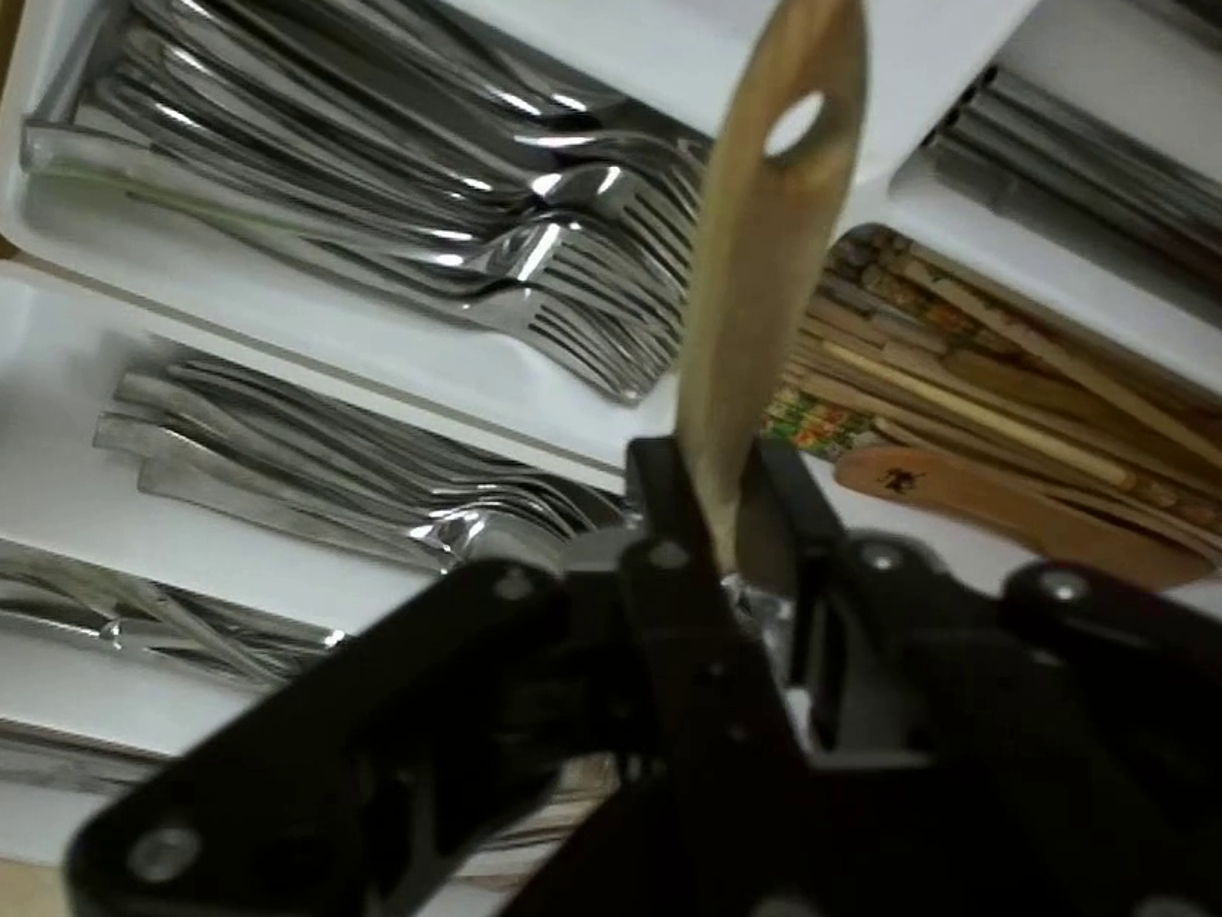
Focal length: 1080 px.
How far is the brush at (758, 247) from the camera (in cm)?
15.5
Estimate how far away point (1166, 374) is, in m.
0.386
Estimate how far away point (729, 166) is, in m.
0.142
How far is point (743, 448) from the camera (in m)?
0.163
